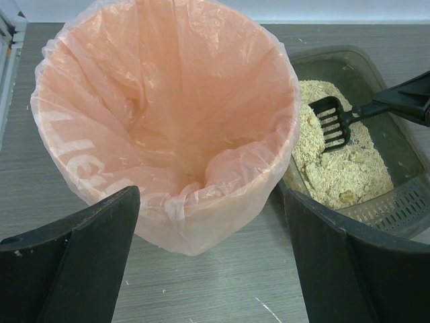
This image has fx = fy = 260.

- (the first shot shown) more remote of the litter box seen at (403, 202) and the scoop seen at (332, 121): the scoop
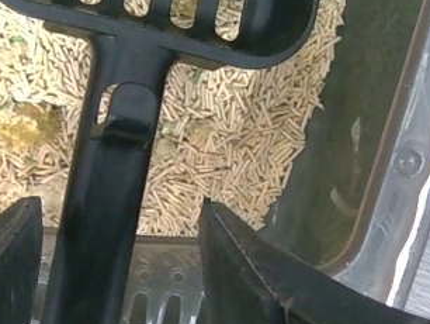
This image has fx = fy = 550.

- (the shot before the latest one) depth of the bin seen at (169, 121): 16.0 inches
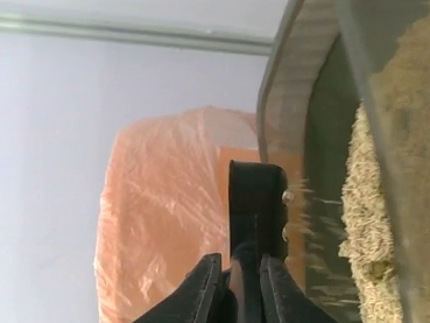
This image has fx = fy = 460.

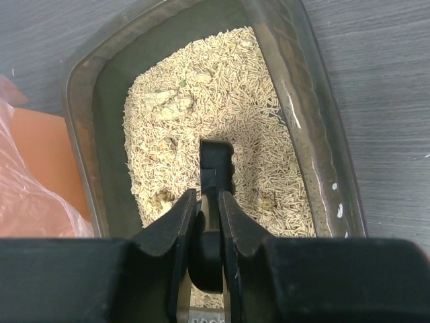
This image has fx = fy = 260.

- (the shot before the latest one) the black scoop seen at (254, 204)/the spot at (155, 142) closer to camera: the black scoop seen at (254, 204)
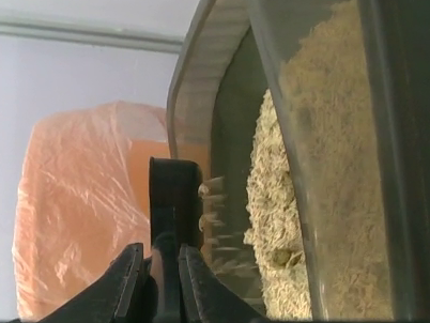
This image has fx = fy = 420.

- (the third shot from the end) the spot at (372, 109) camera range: 7.7 inches
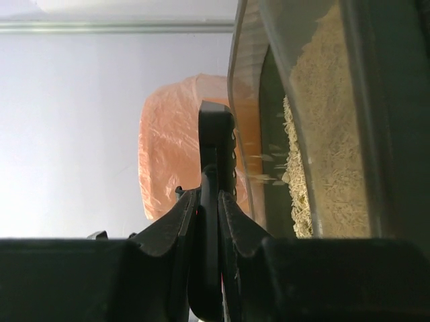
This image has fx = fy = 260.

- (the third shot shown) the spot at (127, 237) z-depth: 16.5 inches
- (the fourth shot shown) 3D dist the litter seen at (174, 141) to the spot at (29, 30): 16.4 inches
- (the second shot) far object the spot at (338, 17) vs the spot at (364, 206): the spot at (338, 17)
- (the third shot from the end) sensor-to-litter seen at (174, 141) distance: 11.9 inches
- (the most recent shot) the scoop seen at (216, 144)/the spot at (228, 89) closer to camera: the scoop seen at (216, 144)
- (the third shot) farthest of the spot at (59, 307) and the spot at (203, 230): the spot at (59, 307)
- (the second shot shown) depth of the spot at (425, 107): 5.6 inches
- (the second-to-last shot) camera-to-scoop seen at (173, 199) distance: 7.9 inches
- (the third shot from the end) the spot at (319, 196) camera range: 6.8 inches
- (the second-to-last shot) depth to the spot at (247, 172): 17.0 inches
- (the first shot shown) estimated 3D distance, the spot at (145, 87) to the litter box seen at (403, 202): 16.6 inches
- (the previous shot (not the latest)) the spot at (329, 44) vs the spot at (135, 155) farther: the spot at (135, 155)
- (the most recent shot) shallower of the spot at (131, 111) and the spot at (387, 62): the spot at (387, 62)
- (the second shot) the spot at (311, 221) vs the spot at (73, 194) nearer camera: the spot at (73, 194)
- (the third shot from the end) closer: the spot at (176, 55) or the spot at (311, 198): the spot at (311, 198)
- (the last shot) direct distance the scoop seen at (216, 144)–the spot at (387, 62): 4.1 inches
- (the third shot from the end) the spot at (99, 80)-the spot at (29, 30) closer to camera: the spot at (99, 80)
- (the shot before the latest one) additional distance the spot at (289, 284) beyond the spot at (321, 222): 5.8 inches
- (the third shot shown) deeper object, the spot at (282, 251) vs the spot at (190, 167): the spot at (190, 167)
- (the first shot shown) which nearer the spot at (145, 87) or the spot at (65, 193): the spot at (145, 87)
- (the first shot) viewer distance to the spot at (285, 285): 16.2 inches
